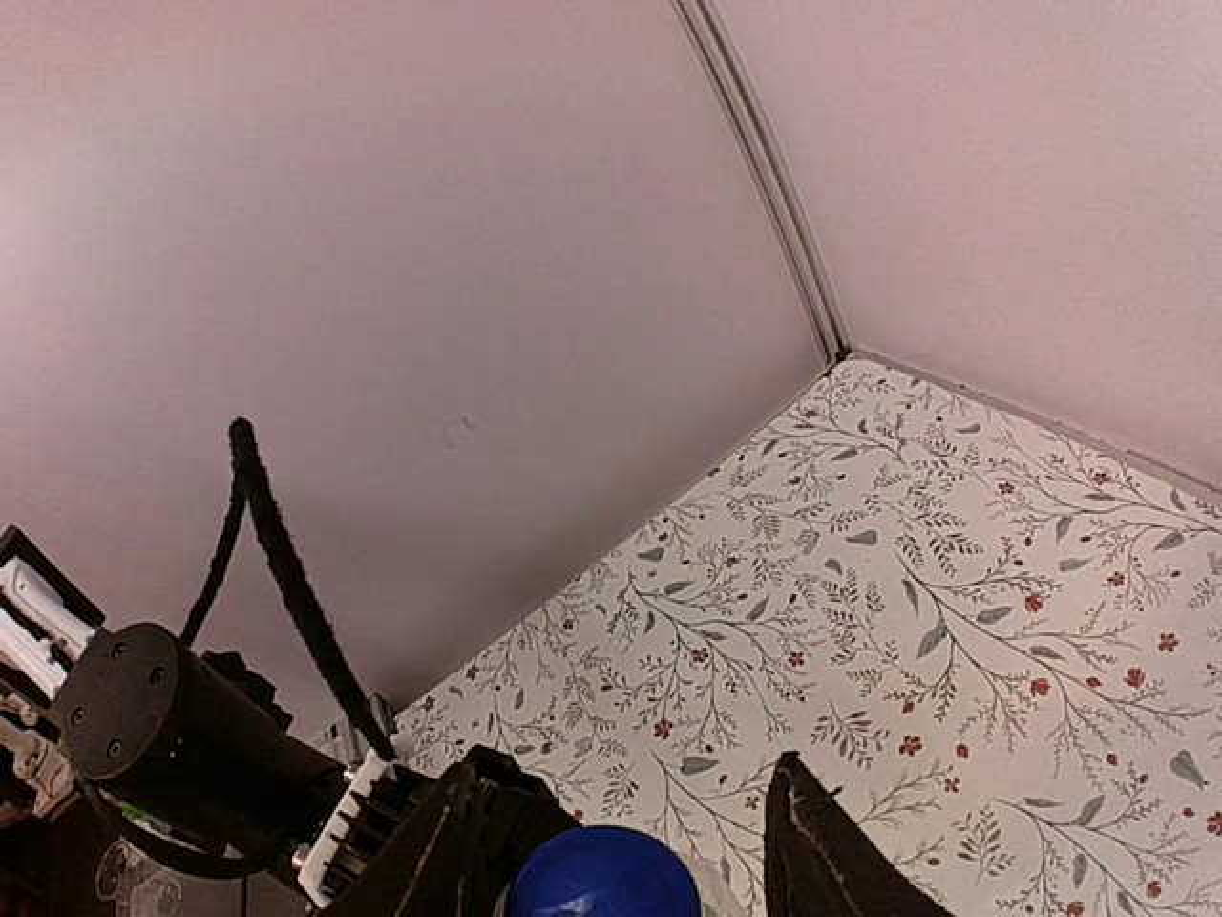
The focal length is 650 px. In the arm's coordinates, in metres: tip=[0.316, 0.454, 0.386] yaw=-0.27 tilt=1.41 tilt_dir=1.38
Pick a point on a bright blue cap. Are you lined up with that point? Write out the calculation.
Bright blue cap: at (592, 870)
Going straight down, the gripper lands: below the image
Error right in the image ≈ -0.005 m
Error up in the image ≈ -0.013 m (as if seen from straight overhead; perspective puts the point's pixel above the landing spot)
Image right, in the arm's axes = (cos(yaw), sin(yaw)) = (cos(-0.27), sin(-0.27)) = (0.964, -0.267)
Image up, in the arm's axes = (-sin(yaw), cos(yaw)) = (0.267, 0.964)
Move = error right × image right + error up × image up = -0.005 × (0.964, -0.267) + (-0.013) × (0.267, 0.964) = (-0.008, -0.011) m
New position = tip + move = (0.316, 0.454) + (-0.008, -0.011) = (0.308, 0.443) m
Length of the move = √((-0.008)² + (-0.011)²) = 0.014 m
Lined up (within 0.02 m)? 0.014 < 0.02, so yes
